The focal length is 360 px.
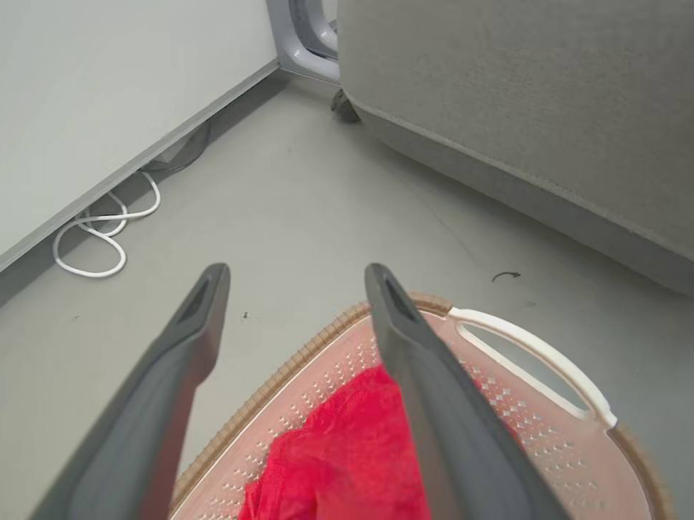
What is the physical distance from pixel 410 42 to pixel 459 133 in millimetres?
107

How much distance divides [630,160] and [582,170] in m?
0.04

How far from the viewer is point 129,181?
1.935 ft

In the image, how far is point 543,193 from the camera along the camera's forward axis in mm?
376

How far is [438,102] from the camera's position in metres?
0.38

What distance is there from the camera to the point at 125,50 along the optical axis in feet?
1.39

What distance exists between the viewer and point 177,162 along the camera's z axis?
1.979ft

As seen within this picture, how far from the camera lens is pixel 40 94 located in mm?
374

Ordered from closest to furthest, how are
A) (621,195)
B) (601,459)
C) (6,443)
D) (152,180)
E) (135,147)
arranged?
1. (601,459)
2. (621,195)
3. (6,443)
4. (135,147)
5. (152,180)

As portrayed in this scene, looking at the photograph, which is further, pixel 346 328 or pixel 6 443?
pixel 6 443

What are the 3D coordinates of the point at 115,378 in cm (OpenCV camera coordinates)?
(-28.7, 14.9, 41.1)

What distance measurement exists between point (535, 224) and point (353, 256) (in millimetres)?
240

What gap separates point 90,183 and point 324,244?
1.178ft

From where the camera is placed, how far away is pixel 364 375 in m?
0.33

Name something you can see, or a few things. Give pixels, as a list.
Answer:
- white cable (103, 270)

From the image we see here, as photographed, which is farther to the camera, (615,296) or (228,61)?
(228,61)

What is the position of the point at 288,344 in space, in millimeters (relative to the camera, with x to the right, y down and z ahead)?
(-71, 102, 423)

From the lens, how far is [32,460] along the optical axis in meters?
0.36
